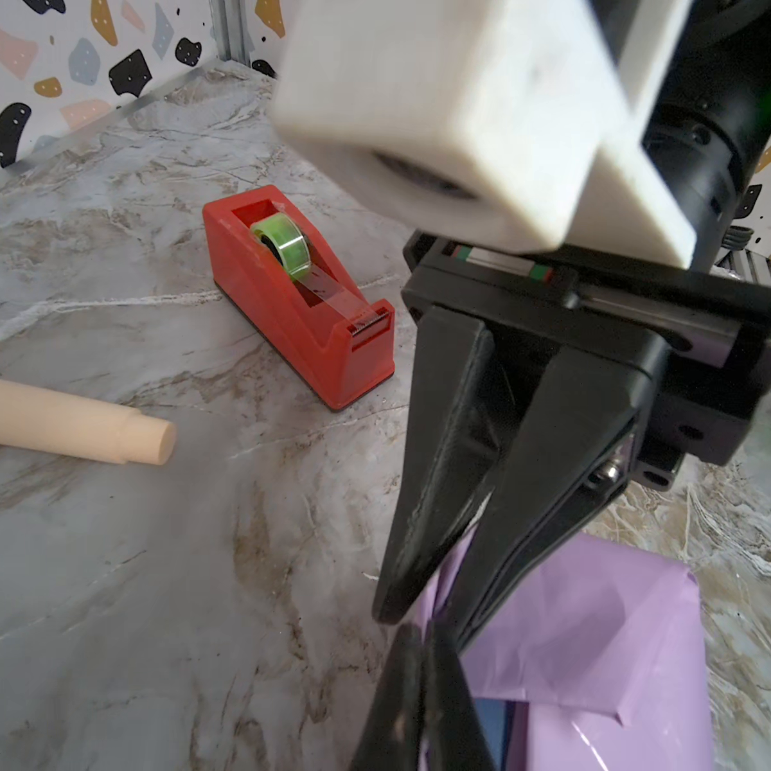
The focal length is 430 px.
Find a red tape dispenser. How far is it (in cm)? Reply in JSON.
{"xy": [279, 274], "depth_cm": 28.2}
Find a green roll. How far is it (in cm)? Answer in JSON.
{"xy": [279, 234], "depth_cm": 28.1}
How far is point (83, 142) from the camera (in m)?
0.40
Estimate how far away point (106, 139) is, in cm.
41.3
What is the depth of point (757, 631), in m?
0.29
